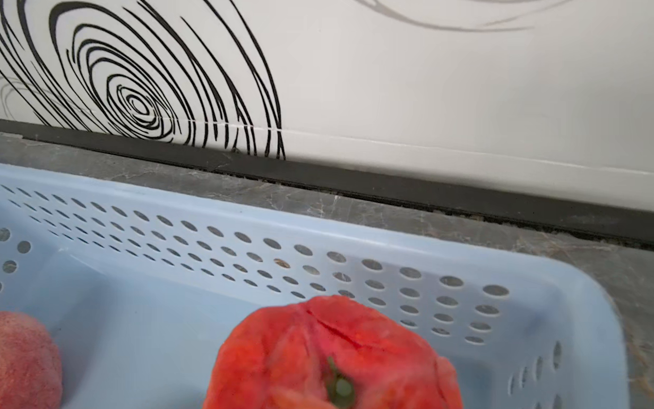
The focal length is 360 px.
Compute the depth of the spot at 628,239 in camera coordinates. (in centimetres) Leave out the unit.
Answer: 20.7
Given the spot at 548,2 and the spot at 490,263, return the one farther from the camera.
Answer: spot at 548,2
distance camera the spot at 577,107
(in centimetres) Leave out the unit.
Answer: 20.0
The spot at 230,17 — depth in centimetres? Leave out the unit.
Answer: 24.3
distance from camera to the spot at 50,229 in centimetres? Leave out the unit.
Answer: 23.9
What's the distance from my viewpoint to the spot at 396,224 in centimetres? Leave out the unit.
Answer: 22.5
The spot at 490,263 is how far from the spot at 628,239 in centimetres? Leave out the unit.
Answer: 15.1
